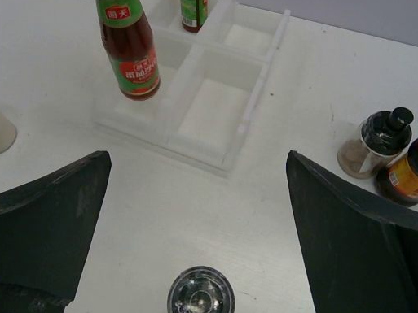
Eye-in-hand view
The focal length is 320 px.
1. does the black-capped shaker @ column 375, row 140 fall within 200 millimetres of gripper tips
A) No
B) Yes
A
